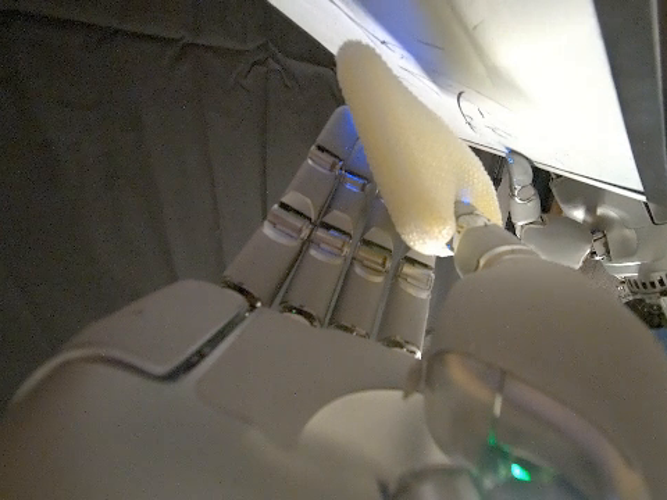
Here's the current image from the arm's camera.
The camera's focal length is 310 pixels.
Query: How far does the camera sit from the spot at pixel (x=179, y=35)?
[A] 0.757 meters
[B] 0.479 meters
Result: B
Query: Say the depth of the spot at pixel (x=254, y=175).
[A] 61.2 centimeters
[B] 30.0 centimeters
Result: A
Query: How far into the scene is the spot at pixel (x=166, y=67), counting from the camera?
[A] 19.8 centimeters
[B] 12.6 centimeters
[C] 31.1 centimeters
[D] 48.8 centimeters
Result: D
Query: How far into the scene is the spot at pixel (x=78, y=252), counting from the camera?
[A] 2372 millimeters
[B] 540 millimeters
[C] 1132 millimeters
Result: B
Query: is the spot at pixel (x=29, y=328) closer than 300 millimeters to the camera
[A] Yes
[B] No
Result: B
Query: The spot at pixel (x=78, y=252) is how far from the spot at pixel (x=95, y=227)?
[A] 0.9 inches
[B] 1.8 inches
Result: B
